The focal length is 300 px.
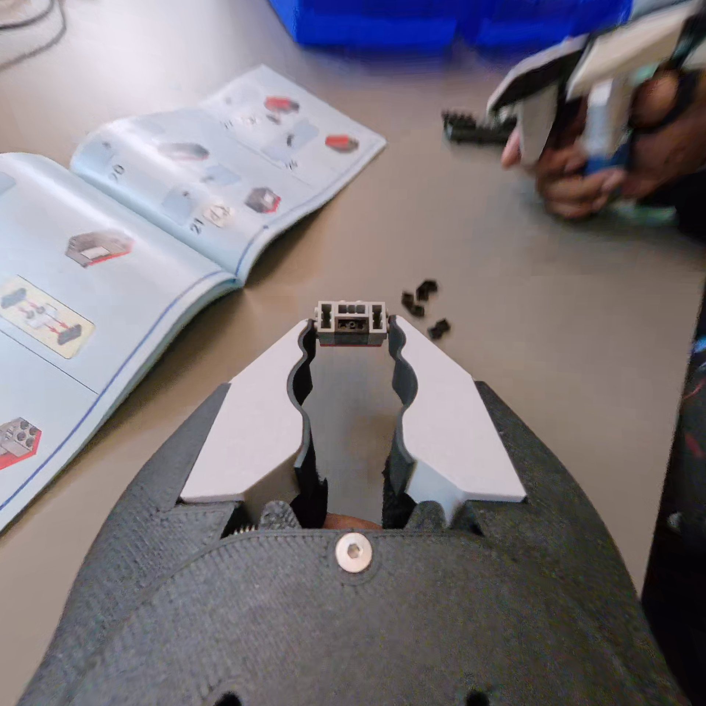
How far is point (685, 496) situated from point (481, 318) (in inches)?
6.82

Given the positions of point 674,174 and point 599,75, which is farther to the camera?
point 674,174

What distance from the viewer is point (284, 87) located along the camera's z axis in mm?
254

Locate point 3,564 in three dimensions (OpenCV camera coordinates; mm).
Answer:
(-134, 81, 114)

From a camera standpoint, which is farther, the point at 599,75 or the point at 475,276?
the point at 475,276

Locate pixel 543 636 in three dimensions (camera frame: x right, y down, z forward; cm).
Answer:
(2.7, 4.0, 4.1)

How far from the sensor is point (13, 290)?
0.444ft

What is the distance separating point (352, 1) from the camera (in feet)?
0.840

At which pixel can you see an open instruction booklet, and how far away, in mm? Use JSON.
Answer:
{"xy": [160, 214], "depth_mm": 175}

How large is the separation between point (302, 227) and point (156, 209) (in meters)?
0.086

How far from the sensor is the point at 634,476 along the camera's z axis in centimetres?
18.8

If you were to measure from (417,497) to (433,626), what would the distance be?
1.23 inches

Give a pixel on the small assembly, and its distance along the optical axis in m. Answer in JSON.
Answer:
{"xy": [350, 323], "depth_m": 0.140}

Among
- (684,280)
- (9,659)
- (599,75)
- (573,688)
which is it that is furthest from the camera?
(684,280)

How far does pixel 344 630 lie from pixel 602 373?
251 mm

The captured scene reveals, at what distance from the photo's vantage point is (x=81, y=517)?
0.124 m

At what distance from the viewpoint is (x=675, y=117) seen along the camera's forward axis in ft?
0.594

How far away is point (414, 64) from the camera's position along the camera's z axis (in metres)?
0.314

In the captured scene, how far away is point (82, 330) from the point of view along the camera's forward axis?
13.5 centimetres
